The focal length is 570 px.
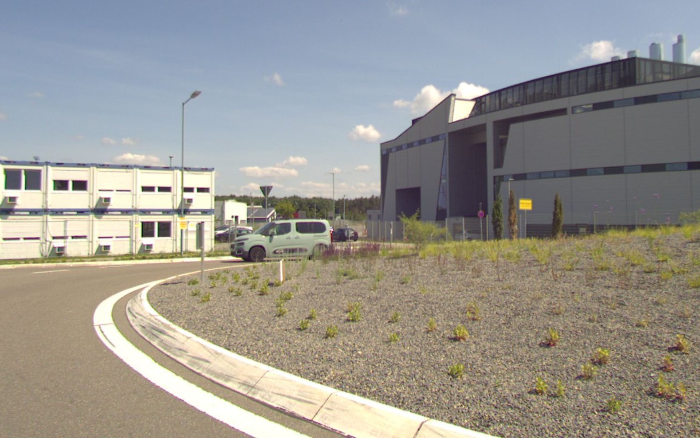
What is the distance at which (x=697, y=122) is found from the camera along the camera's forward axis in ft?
159

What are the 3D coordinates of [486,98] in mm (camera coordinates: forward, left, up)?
(72447, -17565, 15064)

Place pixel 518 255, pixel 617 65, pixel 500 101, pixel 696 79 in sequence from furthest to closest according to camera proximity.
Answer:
pixel 500 101
pixel 617 65
pixel 696 79
pixel 518 255

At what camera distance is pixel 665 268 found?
7.13 meters

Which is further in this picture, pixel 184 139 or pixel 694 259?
pixel 184 139

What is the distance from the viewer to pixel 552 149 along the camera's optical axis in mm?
57669

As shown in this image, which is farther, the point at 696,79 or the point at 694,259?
the point at 696,79

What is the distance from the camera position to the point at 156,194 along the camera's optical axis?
3622cm

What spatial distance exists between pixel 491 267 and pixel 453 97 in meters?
65.9

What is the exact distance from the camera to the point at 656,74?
57095 millimetres

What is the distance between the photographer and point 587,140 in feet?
180

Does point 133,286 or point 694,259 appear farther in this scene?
point 133,286

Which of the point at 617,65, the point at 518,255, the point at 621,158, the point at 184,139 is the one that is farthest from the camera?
the point at 617,65

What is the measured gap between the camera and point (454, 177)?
239ft

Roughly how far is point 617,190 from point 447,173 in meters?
23.6

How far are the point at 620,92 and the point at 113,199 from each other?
4453cm

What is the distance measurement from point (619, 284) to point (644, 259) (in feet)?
4.12

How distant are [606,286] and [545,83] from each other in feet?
203

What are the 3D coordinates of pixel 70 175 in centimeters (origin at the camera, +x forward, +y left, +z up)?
(3399, 1659, 256)

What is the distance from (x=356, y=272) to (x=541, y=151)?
2097 inches

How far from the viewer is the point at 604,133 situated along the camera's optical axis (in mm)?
53592

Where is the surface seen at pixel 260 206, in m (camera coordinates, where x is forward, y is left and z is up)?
(34.53, 5.35, 0.77)

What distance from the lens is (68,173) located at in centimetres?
3393
